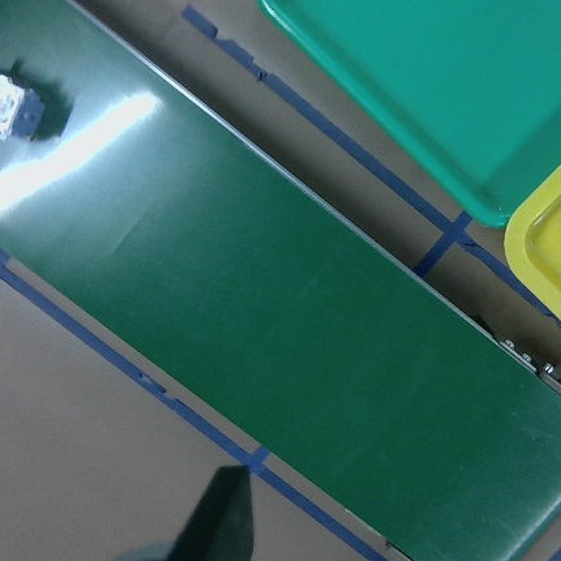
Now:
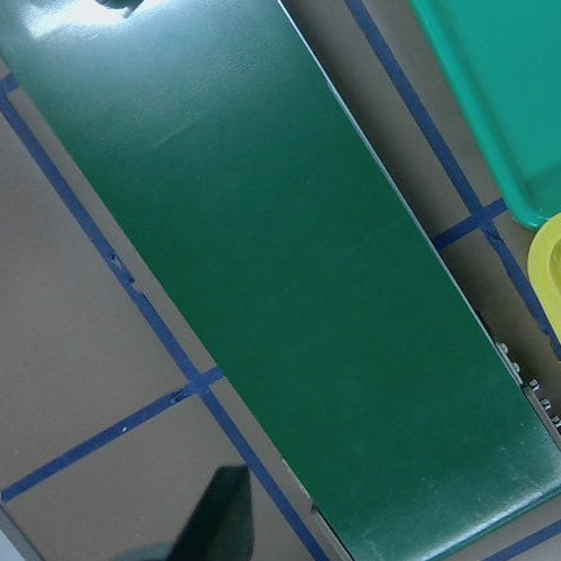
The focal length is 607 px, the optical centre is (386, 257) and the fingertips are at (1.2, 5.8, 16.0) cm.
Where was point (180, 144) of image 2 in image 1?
[135, 238]
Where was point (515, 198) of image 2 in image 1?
[475, 205]
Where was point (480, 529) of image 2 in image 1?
[546, 516]
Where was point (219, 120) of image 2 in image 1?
[162, 206]
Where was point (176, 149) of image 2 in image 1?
[133, 244]
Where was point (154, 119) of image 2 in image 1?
[105, 224]
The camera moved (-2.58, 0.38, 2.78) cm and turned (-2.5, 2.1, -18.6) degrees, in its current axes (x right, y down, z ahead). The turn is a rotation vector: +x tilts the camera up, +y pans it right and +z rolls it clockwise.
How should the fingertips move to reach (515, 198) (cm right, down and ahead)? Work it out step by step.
In image 1: (475, 205)
Lens distortion: small
Without the rotation = (475, 205) rotated by (2.5, -2.1, 18.6) degrees = (469, 207)
Parallax in x = 469 - 515 = -46 px
Pixels from centre = 469 - 386 = 83 px
Depth = (focal length * move right - pixels from centre * move ahead) / parallax = (607 * (-2.58) - 83 * 2.78) / (-46) = (-1566.06 - 230.74) / (-46) = -1796.8 / (-46) = 39.1 cm
Right of the camera = (x - centre x) * depth / focal length = (515 - 386) * 39.1 / 607 = 8.3 cm
Down from the camera = (y - centre y) * depth / focal length = (198 - 257) * 39.1 / 607 = -3.8 cm
From the fingertips = (right, down, depth) - fingertips = (8.3, -3.8, 39.1) - (1.2, 5.8, 16.0) = (7.1, -9.6, 23.1) cm
Would closing now pinch that exact spot? no
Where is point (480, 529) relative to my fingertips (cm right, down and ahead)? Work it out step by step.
In image 1: (546, 516)
Lens distortion: small
Without the rotation = (546, 516) rotated by (2.5, -2.1, 18.6) degrees = (436, 517)
Parallax in x = 436 - 480 = -44 px
Pixels from centre = 436 - 386 = 50 px
Depth = (focal length * move right - pixels from centre * move ahead) / parallax = (607 * (-2.58) - 50 * 2.78) / (-44) = (-1566.06 - 139) / (-44) = -1705.06 / (-44) = 38.8 cm
Right of the camera = (x - centre x) * depth / focal length = (480 - 386) * 38.8 / 607 = 6.0 cm
Down from the camera = (y - centre y) * depth / focal length = (529 - 257) * 38.8 / 607 = 17.4 cm
From the fingertips = (right, down, depth) - fingertips = (6.0, 17.4, 38.8) - (1.2, 5.8, 16.0) = (4.8, 11.6, 22.8) cm
Would closing now pinch that exact spot? no
